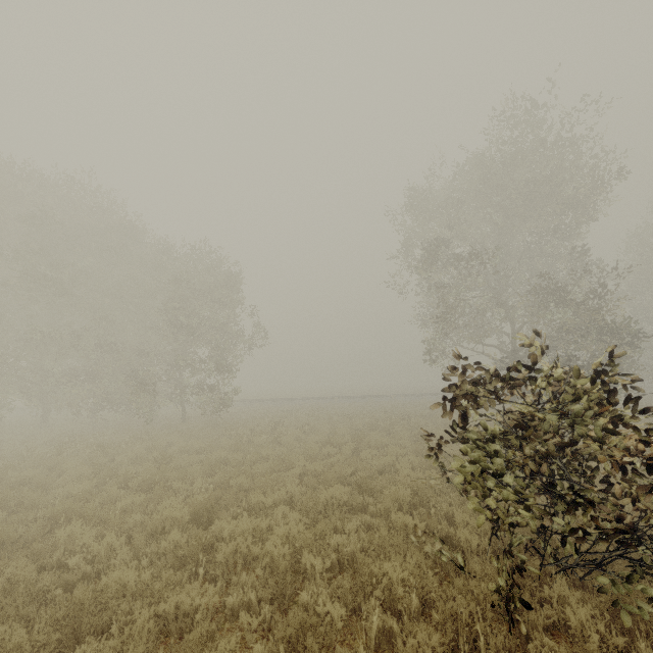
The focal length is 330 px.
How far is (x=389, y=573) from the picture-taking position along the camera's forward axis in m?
4.65

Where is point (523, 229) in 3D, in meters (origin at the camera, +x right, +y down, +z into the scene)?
(10.62, -5.24, 17.56)

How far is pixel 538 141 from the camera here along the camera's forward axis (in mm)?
17969

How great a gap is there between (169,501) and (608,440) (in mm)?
8509

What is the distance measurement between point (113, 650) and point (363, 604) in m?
3.07

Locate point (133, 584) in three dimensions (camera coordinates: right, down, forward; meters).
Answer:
(-2.69, 3.58, 4.54)

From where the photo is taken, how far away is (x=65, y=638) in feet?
13.1

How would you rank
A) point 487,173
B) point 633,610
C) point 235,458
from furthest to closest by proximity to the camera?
1. point 487,173
2. point 235,458
3. point 633,610

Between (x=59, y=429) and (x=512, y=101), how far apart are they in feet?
99.1

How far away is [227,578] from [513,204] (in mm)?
22735

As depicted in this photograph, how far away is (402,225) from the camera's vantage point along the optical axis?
2402cm

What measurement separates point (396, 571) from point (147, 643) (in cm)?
326

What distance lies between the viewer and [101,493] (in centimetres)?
904

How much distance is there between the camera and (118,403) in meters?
21.1

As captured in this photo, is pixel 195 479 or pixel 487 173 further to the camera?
pixel 487 173

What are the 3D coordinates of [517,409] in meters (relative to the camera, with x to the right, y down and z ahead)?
(2.39, 1.04, 4.07)

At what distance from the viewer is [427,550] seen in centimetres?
495

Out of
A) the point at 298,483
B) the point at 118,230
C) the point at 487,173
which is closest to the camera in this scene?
the point at 298,483

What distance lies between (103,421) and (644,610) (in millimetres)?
25621

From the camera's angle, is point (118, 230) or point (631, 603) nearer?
point (631, 603)

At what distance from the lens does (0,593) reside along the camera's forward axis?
180 inches

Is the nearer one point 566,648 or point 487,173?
point 566,648

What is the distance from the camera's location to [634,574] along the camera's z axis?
144 inches
